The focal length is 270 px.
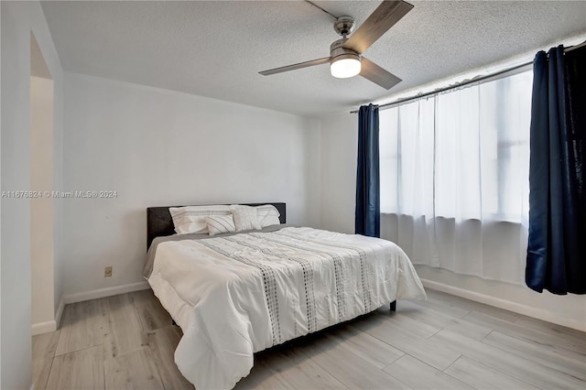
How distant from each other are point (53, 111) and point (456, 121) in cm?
382

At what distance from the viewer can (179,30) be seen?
2045 millimetres

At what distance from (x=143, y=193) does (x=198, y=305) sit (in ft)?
7.00

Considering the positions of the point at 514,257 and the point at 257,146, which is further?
the point at 257,146

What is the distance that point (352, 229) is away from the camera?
4.20 meters

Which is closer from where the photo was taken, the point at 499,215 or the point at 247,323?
the point at 247,323

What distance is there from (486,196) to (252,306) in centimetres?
256

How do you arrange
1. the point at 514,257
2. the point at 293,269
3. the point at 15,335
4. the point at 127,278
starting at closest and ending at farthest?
the point at 15,335 → the point at 293,269 → the point at 514,257 → the point at 127,278

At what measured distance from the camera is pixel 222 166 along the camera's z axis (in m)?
3.75

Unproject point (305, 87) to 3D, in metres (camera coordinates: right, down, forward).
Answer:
(0.15, -1.27, 3.22)

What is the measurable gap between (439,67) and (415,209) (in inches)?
62.2

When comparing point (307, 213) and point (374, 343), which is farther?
point (307, 213)

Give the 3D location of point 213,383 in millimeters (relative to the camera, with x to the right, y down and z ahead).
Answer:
(-425, 1009, 1461)

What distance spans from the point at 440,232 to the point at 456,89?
159cm

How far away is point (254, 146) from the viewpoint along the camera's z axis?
160 inches

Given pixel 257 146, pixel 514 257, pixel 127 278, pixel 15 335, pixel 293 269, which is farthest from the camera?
pixel 257 146

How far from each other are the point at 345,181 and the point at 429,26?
2543 mm

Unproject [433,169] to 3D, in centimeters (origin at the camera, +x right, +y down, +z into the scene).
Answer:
(163, -29, 316)

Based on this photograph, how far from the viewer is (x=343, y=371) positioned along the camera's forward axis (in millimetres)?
1760

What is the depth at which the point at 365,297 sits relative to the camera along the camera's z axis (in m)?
2.29

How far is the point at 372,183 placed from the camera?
3.68m

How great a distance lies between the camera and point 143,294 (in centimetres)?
304

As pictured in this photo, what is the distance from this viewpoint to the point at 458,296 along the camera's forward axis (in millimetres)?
3016
